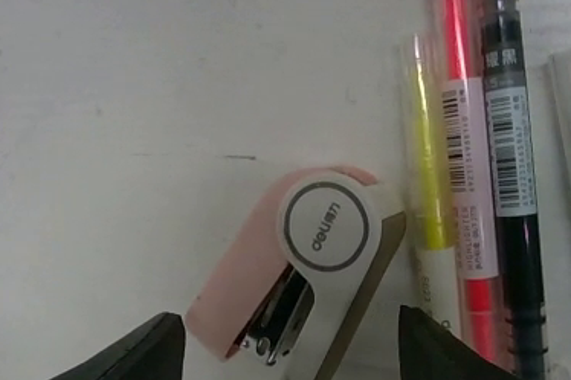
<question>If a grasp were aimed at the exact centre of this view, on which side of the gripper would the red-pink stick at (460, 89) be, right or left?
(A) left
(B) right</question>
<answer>B</answer>
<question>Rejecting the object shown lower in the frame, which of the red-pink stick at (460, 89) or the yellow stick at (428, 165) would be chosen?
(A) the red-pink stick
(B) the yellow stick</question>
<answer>A</answer>
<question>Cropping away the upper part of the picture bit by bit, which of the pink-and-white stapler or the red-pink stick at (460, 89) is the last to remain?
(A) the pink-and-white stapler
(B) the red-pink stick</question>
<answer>A</answer>
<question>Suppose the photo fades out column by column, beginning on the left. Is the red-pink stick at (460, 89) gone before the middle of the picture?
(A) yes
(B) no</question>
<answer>B</answer>
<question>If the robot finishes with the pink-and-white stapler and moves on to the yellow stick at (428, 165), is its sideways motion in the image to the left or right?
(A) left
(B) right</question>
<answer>B</answer>
